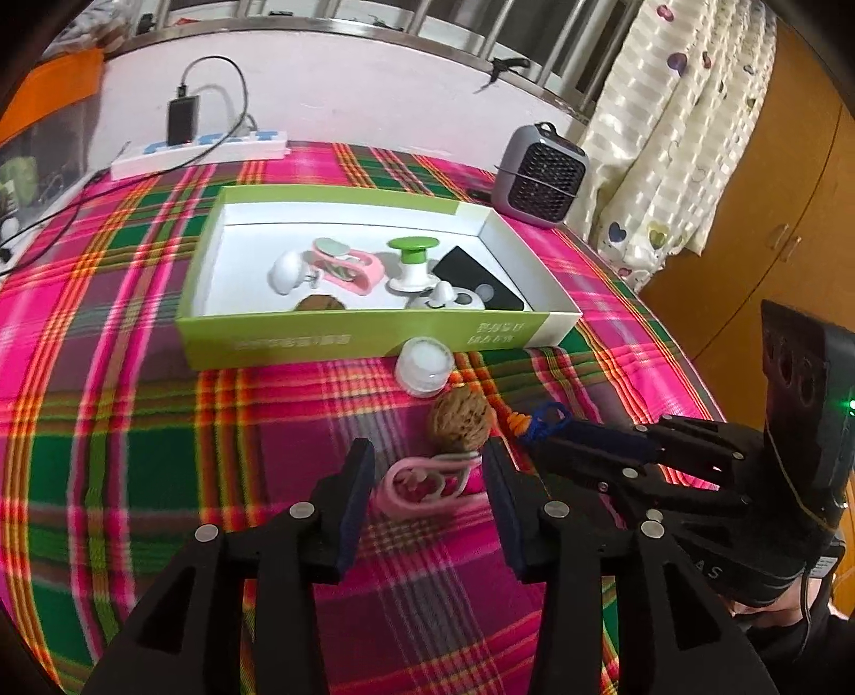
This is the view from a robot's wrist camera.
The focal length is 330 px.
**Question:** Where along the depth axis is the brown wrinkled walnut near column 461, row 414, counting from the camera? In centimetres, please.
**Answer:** roughly 13.9 centimetres

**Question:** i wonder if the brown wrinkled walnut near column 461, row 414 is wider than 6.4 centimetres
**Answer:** nope

